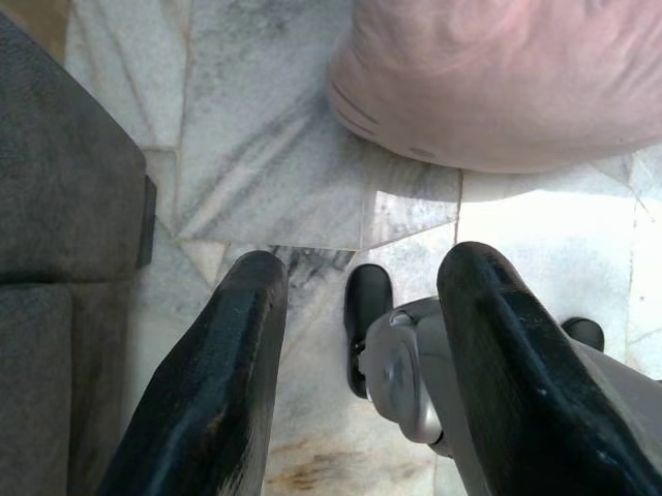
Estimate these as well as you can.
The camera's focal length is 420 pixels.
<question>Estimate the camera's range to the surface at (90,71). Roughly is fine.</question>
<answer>The range from the camera to the surface at (90,71) is 65 centimeters.</answer>
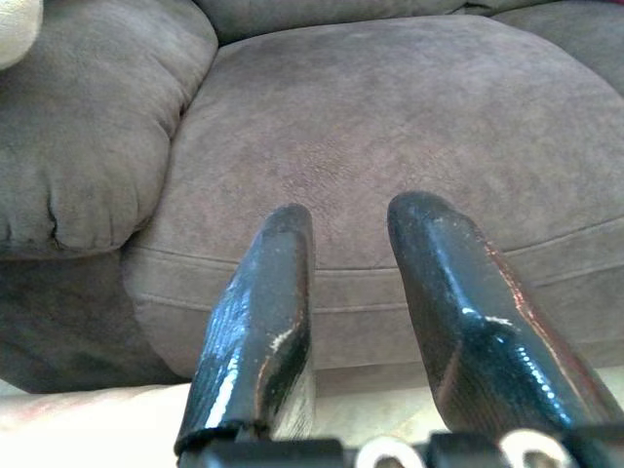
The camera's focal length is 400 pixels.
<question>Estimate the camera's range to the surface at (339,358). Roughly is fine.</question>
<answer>The range from the camera to the surface at (339,358) is 39 centimeters.</answer>
